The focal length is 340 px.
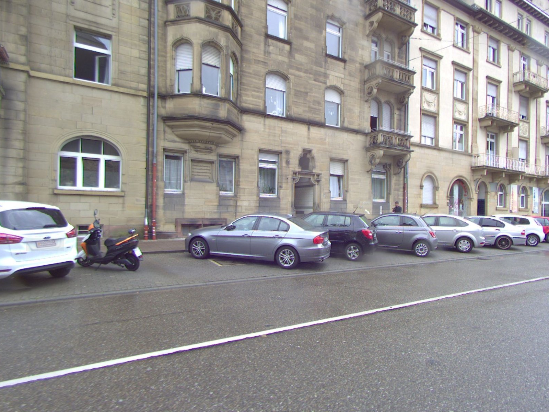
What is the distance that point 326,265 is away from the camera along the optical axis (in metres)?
9.27

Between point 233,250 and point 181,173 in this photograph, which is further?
point 181,173

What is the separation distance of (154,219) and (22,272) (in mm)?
7123

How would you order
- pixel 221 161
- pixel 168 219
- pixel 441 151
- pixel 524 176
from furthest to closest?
pixel 524 176 > pixel 441 151 > pixel 221 161 > pixel 168 219

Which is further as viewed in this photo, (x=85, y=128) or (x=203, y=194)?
(x=203, y=194)

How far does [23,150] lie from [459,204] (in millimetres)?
25625

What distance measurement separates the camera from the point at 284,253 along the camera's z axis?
9.17 metres

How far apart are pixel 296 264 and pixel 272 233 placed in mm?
1102

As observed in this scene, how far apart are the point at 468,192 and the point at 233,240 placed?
21436 mm

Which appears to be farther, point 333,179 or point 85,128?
point 333,179

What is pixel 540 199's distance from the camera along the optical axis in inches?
1214

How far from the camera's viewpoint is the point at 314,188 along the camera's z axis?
1747 cm

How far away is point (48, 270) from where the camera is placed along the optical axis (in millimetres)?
6842

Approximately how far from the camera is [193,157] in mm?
14306

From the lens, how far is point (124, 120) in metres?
12.8

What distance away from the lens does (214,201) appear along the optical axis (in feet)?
47.9

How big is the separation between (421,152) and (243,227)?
16.5 m

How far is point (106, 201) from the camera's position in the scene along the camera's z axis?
12.5 m

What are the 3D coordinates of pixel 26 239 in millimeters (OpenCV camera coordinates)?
(-4557, 588, 6362)

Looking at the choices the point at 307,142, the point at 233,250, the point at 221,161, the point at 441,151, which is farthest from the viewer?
the point at 441,151

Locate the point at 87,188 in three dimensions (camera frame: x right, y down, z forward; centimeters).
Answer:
(-661, -60, 1218)

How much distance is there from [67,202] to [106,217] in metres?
1.30

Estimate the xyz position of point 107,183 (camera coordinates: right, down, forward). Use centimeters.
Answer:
(-625, -81, 1285)
